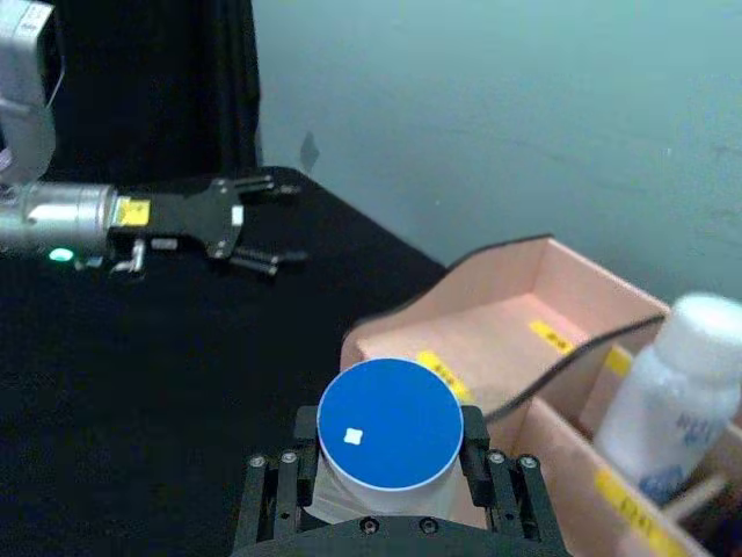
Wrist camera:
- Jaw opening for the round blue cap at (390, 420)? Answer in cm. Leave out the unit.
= 4.6
